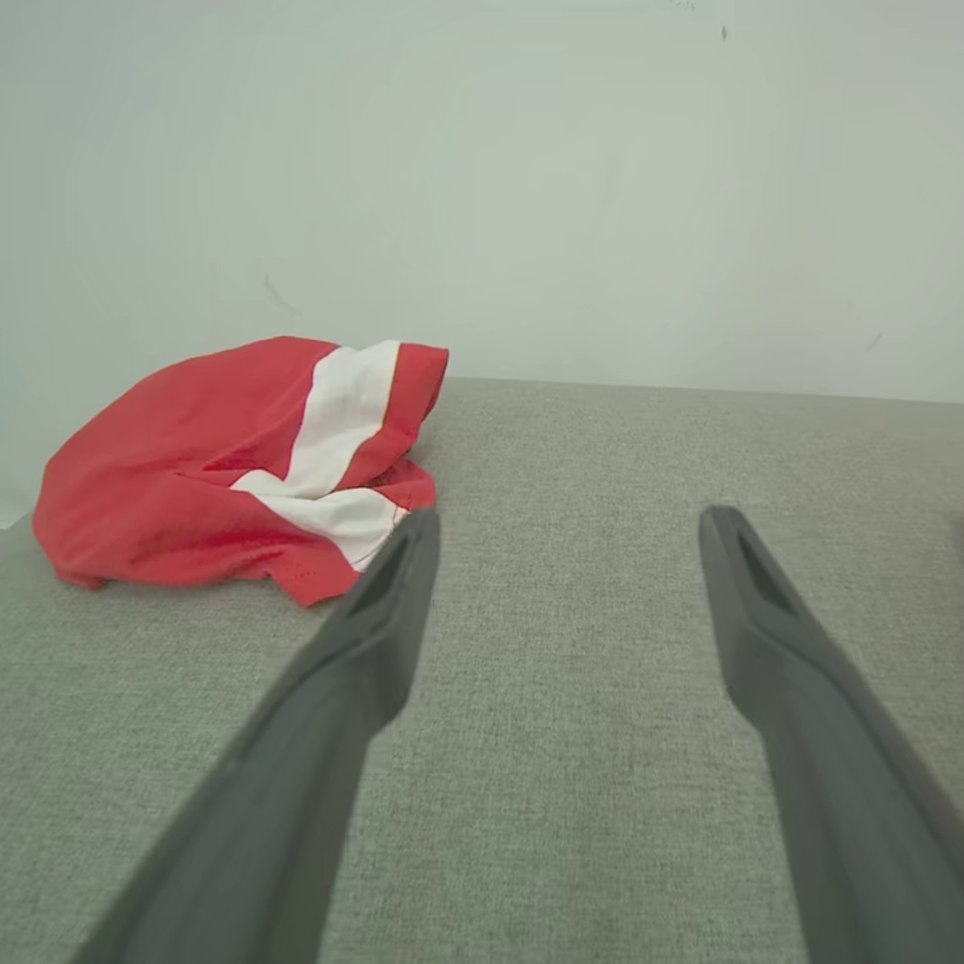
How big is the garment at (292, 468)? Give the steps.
Real size ≈ 19.3 cm
Edge pixels: (60, 449), (431, 480)
Size in the image = sqrt((431 - 60)^2 + (480 - 449)^2) = 372 px
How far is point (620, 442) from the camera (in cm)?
38.5
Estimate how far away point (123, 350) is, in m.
0.649
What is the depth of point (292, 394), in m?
0.315
